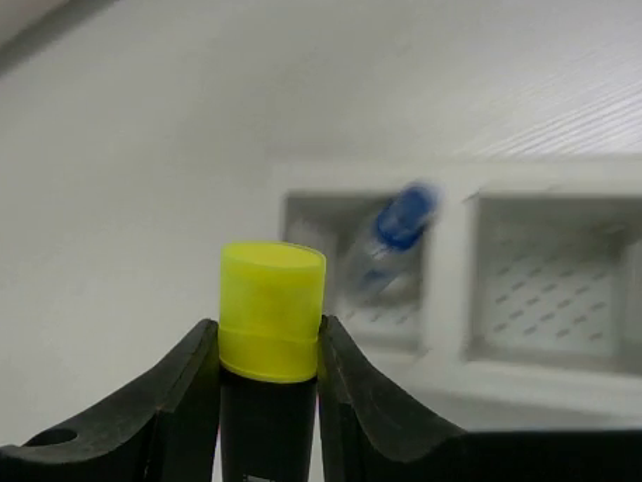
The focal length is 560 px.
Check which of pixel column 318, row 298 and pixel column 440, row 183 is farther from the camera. pixel column 440, row 183
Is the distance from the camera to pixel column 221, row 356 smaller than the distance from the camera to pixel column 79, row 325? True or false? True.
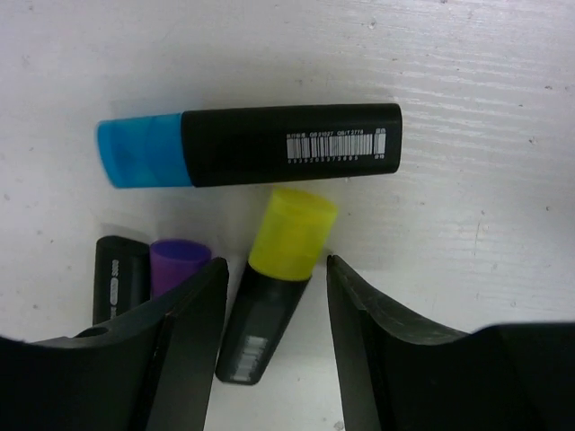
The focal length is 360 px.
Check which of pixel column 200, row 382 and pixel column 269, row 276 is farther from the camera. pixel column 269, row 276
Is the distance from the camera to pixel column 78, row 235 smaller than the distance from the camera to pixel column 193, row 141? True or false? False.
